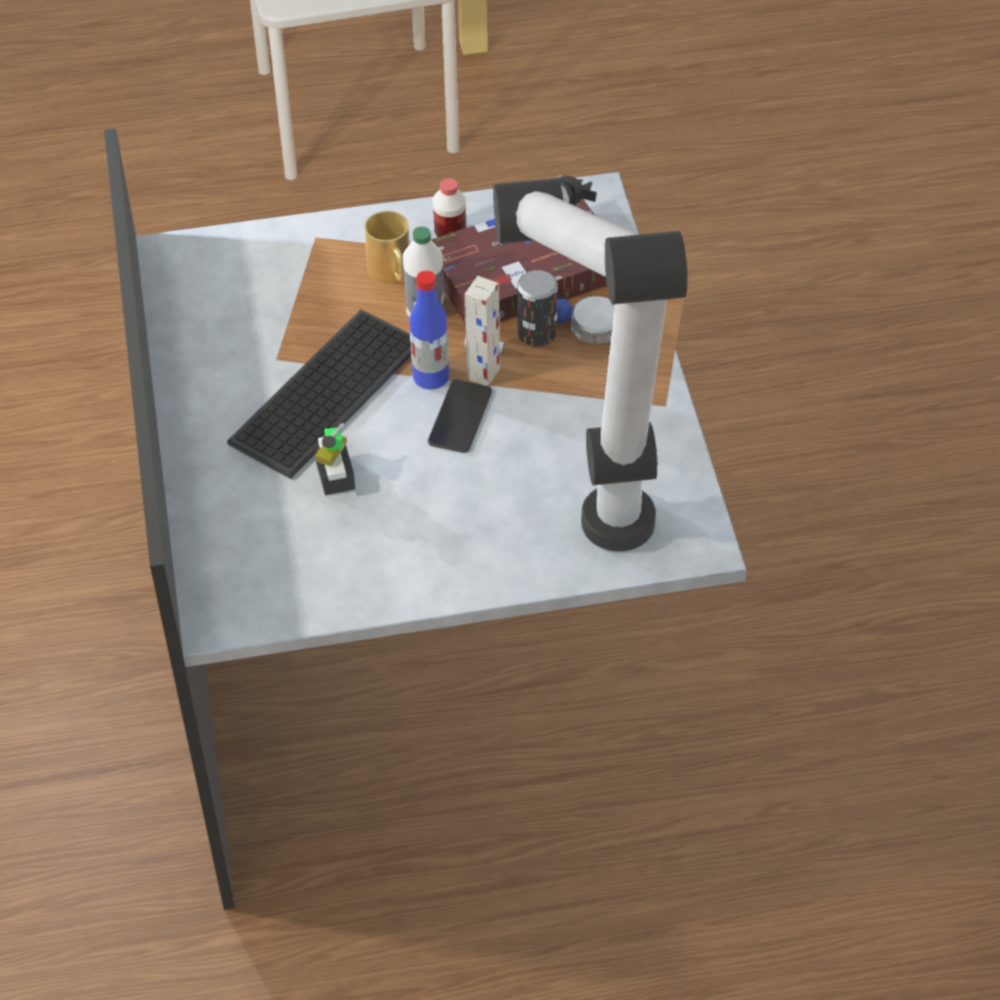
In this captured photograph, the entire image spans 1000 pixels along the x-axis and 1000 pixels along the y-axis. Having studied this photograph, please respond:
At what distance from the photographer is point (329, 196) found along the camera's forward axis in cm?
507.5

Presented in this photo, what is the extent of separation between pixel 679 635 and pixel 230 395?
1079 millimetres

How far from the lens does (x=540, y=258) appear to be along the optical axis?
3804 mm

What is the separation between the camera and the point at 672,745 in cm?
412.5

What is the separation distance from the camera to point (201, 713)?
371.1cm

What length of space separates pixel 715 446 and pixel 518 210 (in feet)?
4.75

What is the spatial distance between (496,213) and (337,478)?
20.20 inches

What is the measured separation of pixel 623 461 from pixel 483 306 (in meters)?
0.40

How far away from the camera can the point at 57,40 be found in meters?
5.44

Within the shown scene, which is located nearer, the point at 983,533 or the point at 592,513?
the point at 592,513

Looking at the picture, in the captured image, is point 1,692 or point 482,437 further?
point 1,692

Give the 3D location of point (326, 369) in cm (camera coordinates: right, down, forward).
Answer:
(-28.7, -21.6, 369.7)

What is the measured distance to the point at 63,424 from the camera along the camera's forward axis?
464.4 centimetres

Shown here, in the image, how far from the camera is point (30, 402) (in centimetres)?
468.4

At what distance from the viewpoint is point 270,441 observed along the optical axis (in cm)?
359.8

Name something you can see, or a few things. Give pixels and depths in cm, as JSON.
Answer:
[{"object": "ball", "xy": [563, 310], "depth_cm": 375.3}]

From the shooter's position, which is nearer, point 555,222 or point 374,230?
point 555,222

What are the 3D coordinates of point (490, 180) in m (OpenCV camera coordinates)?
(-0.022, -0.729, 5.104)
